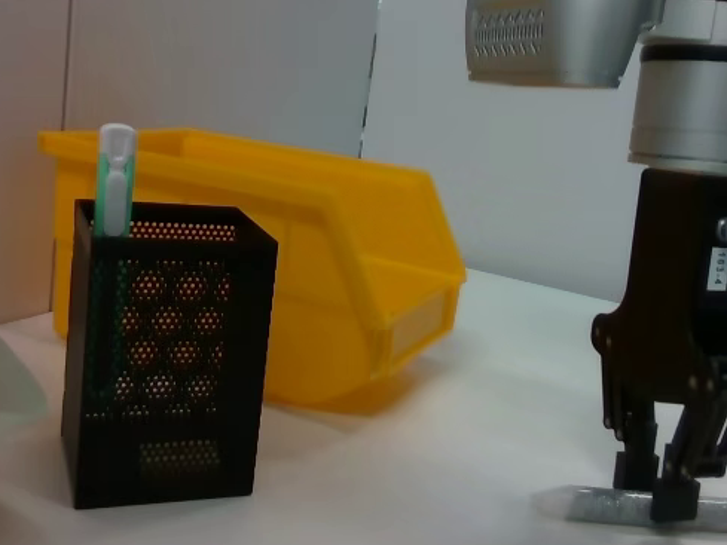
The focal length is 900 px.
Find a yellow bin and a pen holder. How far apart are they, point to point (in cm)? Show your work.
Yellow bin: at (366, 227), depth ≈ 57.4 cm
Pen holder: at (171, 300), depth ≈ 34.8 cm
Gap across the image ≈ 7.7 cm
Depth gap = 57.4 − 34.8 = 22.6 cm
Straight-line distance = √(gap across the image² + depth gap²) = √(7.7² + 22.6²) = 23.9 cm
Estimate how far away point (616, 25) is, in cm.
31.3
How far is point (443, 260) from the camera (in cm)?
56.1
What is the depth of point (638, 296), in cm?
37.6
